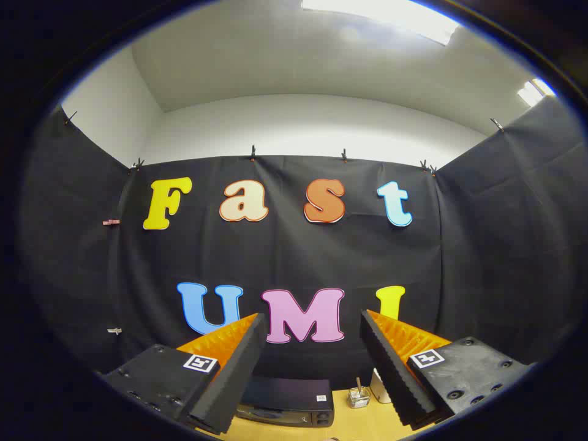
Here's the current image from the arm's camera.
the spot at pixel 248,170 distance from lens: 890 millimetres
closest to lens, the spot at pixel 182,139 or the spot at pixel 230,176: the spot at pixel 230,176
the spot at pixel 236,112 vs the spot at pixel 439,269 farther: the spot at pixel 236,112
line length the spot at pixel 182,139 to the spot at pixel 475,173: 1994 millimetres
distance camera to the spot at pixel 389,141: 1187 millimetres
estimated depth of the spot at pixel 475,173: 707 millimetres
